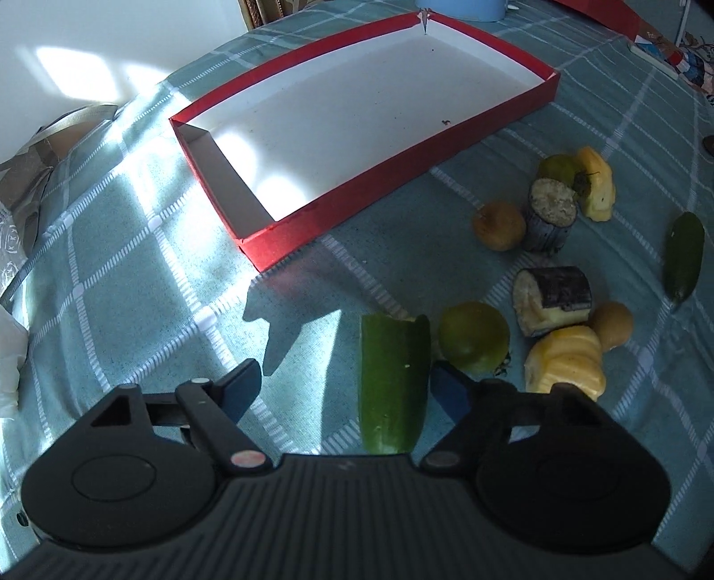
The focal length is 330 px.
The spot at (424, 112) lies at roughly ten inches from the camera.
The picture puts the spot at (414, 199) at a depth of eight inches.
The distance between the lens and the spot at (583, 77) is eleven inches.
The camera is separated from the spot at (413, 197) by eight inches.
Between the spot at (493, 49) and the spot at (438, 184), the one lying at greater depth is the spot at (493, 49).
The spot at (364, 230) has a depth from the camera of eight inches.
